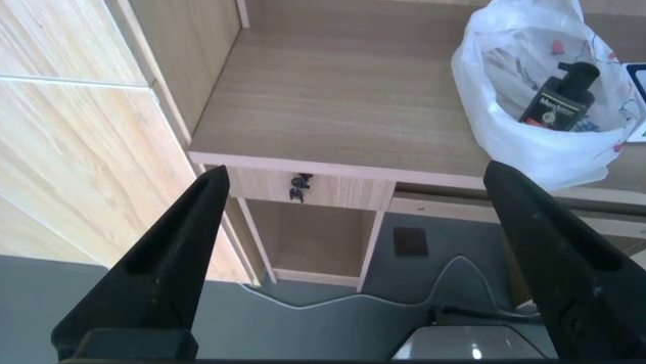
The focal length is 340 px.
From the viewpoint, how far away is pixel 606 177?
0.485 meters

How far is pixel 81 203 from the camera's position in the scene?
0.691 metres

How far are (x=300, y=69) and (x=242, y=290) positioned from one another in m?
0.761

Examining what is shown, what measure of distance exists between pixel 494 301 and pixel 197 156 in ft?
3.310

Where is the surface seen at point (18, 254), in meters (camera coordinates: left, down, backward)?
(0.912, 0.215, -1.014)

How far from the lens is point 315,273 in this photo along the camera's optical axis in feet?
3.251

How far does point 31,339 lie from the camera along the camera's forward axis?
101.5 centimetres

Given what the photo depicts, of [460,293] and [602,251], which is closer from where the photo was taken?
[602,251]

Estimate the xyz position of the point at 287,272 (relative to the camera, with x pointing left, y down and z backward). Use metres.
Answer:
(0.105, 0.273, -1.013)

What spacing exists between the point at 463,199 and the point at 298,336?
27.17 inches

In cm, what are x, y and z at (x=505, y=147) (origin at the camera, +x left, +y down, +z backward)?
(-23.2, -4.3, -43.2)

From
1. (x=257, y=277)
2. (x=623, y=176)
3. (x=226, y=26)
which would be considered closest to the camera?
(x=623, y=176)

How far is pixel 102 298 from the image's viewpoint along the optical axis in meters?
0.075

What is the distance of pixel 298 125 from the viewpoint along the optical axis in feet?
1.747

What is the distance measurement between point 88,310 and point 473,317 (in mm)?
1176

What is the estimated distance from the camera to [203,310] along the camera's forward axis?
106.3 centimetres

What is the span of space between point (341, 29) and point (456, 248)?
0.835m

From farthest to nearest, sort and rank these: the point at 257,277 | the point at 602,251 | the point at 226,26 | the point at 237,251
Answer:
the point at 257,277 > the point at 237,251 > the point at 226,26 > the point at 602,251

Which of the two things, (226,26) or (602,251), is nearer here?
(602,251)

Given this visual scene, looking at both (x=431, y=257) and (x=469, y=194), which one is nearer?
(x=469, y=194)

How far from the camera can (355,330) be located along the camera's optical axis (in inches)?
40.15

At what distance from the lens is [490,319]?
1054mm

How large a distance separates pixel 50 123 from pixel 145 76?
20.4cm
